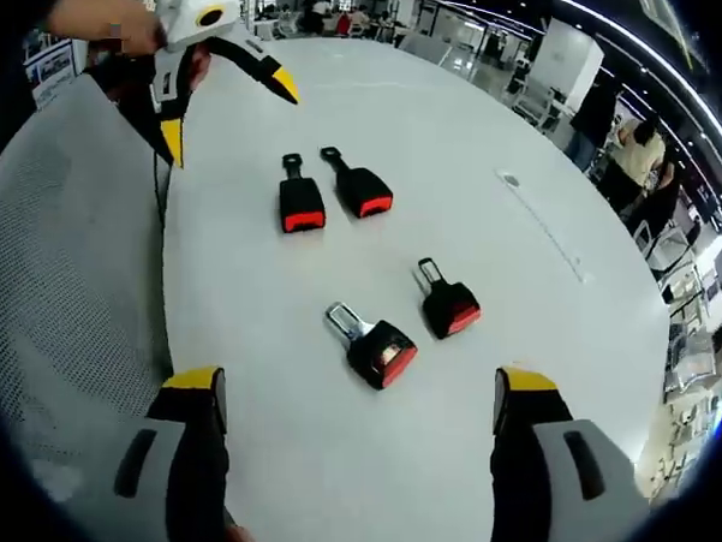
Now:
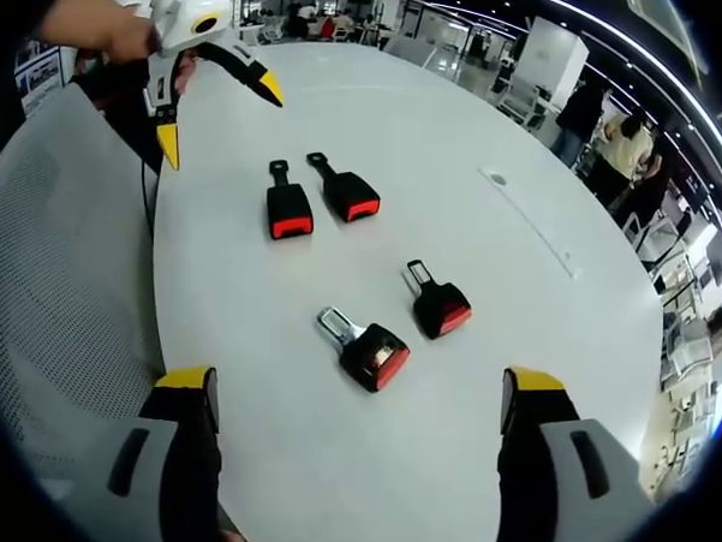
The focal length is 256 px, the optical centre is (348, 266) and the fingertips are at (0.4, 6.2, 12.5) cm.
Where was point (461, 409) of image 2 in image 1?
[468, 407]
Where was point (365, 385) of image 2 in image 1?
[372, 382]
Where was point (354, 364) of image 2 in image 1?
[361, 360]
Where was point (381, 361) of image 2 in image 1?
[388, 358]
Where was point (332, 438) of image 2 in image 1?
[338, 433]
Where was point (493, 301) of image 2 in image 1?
[503, 301]
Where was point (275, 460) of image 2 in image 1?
[282, 453]
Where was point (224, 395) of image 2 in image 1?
[231, 396]
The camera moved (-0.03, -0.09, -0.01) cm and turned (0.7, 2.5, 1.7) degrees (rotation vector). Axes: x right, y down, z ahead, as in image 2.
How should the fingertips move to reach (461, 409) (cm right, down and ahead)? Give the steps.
Same point in image 1: (468, 407)
Lens distortion: too large to triangulate
Depth: about 21.7 cm
Right of the camera: about 11.8 cm
Down from the camera: about 14.8 cm
Offset = (right, down, depth) - fingertips = (11.8, 14.8, 21.7) - (0.4, 6.2, 12.5) = (11.4, 8.6, 9.2) cm
Would the fingertips close on that exact spot? no
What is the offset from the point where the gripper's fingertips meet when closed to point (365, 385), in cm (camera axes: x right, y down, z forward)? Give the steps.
Same point in image 1: (372, 382)
Lens distortion: small
With the camera's turn undone = (372, 382) rotated by (-0.7, -2.5, -1.7) degrees = (364, 385)
Disparity in x = 364 - 365 = -1 px, too small to triangulate
Depth: about 21.4 cm
Right of the camera: about 1.5 cm
Down from the camera: about 10.8 cm
Offset = (right, down, depth) - fingertips = (1.5, 10.8, 21.4) - (0.4, 6.2, 12.5) = (1.1, 4.6, 8.9) cm
Would the fingertips close on that exact spot? no
